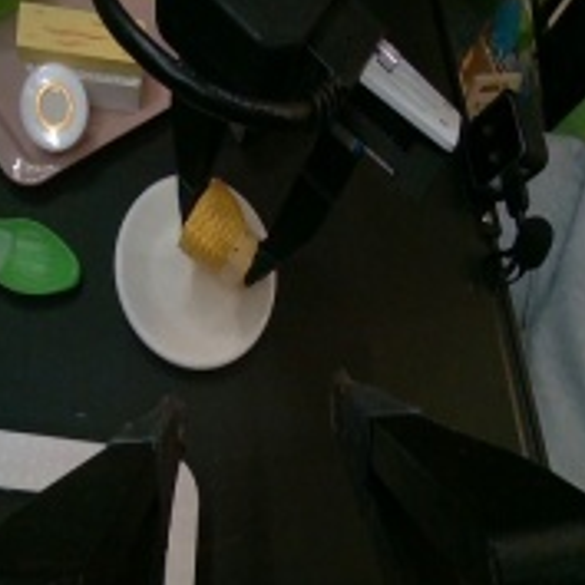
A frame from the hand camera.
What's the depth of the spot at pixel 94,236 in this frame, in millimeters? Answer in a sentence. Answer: Seen from the camera, the spot at pixel 94,236 lies at a depth of 342 millimeters.
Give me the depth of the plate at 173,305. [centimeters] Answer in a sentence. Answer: From where the picture was taken, the plate at 173,305 is about 33.8 centimeters away.
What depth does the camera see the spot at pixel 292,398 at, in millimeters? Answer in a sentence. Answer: Along the camera's viewing axis, the spot at pixel 292,398 is 351 millimeters out.
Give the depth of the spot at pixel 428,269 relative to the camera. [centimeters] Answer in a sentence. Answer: In this image, the depth of the spot at pixel 428,269 is roughly 41.6 centimeters.
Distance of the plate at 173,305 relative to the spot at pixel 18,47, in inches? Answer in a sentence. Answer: The spot at pixel 18,47 and the plate at 173,305 sit about 6.6 inches from each other.
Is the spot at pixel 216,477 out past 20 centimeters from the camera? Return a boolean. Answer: true
